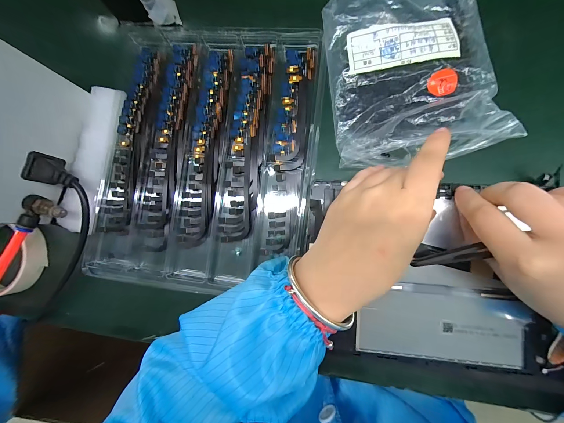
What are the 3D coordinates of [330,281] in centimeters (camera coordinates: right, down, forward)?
(3.2, 4.6, 15.8)

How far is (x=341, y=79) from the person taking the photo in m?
0.224

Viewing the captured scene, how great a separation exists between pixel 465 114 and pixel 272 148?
7.07 inches

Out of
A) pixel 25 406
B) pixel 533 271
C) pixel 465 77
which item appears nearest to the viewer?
pixel 533 271

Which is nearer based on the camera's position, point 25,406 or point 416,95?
point 416,95

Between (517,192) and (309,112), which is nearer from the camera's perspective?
(517,192)

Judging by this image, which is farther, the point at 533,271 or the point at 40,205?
the point at 40,205

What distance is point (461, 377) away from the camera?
20.7 centimetres

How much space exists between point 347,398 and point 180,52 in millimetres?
413

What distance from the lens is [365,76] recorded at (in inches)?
8.75

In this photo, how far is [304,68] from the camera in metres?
0.237

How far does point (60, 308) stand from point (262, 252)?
0.233 meters

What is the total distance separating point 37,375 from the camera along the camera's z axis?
46.7cm

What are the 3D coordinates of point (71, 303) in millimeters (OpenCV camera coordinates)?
(-236, 103, 268)

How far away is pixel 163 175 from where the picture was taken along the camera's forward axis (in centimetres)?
24.3

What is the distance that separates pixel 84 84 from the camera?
0.251 metres

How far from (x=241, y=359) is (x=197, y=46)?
28.8 cm

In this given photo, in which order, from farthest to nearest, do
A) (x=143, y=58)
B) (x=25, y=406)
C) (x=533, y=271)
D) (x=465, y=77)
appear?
(x=25, y=406) > (x=143, y=58) > (x=465, y=77) > (x=533, y=271)

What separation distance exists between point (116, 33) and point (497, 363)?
1.561 feet

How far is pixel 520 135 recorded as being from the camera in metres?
0.191

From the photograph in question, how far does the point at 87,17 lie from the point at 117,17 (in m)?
0.036

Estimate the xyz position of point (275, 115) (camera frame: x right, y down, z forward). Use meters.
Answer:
(-0.006, -0.097, 0.240)

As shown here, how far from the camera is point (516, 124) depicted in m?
0.192
